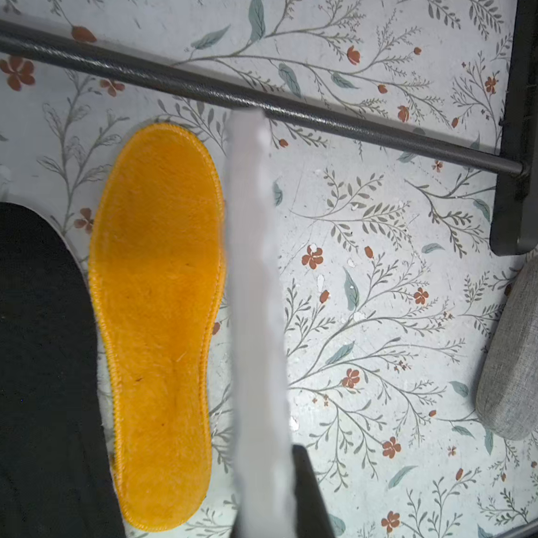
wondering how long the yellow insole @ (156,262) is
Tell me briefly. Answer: It's 0.237 m long.
